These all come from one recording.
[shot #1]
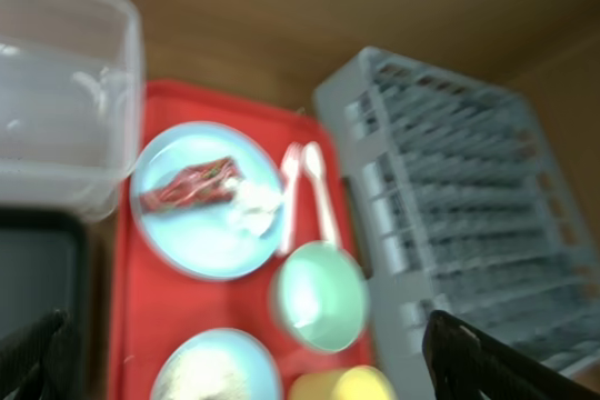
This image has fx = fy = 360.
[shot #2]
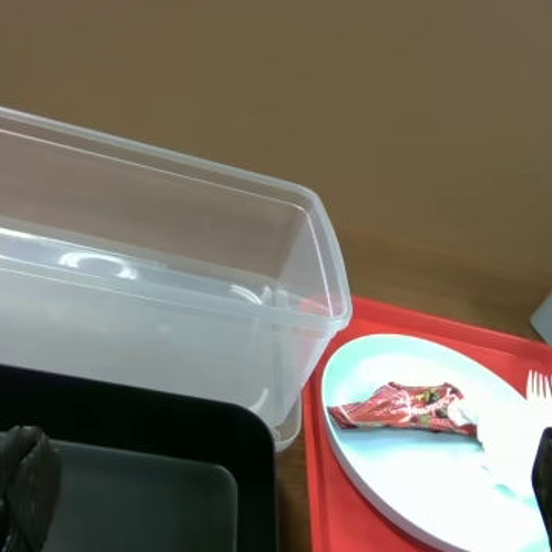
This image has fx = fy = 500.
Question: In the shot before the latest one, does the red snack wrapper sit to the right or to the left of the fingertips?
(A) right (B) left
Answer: (B)

